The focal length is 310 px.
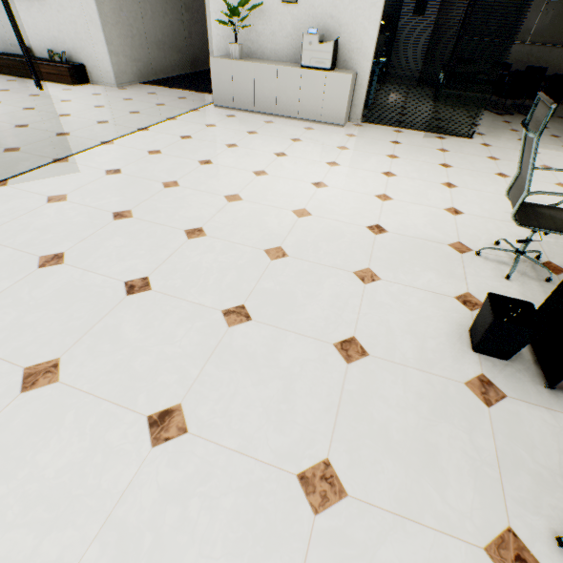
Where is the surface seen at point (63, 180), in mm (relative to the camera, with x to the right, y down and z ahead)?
(-2311, -1068, 3319)

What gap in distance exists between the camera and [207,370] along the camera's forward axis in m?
1.66

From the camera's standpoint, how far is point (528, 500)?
126 cm

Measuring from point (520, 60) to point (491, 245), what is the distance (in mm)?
9959

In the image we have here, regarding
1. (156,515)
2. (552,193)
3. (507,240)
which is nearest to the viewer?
(156,515)

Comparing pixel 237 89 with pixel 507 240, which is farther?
pixel 237 89

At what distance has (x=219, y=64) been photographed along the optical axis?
18.5ft

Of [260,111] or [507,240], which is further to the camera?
[260,111]

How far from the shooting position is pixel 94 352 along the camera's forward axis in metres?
1.71

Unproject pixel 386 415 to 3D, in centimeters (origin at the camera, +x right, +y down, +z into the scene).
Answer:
(53, 68, 151)

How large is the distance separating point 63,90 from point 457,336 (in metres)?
8.45

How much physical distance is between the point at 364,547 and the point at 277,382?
30.0 inches

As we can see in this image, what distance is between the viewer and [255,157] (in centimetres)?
417

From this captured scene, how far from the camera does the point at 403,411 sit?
1.53m

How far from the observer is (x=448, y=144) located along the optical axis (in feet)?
17.0

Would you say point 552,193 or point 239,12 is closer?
point 552,193

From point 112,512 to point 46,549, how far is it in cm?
21

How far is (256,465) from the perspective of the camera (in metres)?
1.32

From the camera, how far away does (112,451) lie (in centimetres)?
133

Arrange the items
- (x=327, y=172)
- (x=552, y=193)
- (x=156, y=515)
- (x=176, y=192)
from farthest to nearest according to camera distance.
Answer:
(x=327, y=172) > (x=176, y=192) > (x=552, y=193) > (x=156, y=515)

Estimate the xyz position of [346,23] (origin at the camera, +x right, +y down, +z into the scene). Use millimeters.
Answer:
(1084, -4241, 5094)

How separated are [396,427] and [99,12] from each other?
870 cm

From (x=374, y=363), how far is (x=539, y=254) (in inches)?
80.8
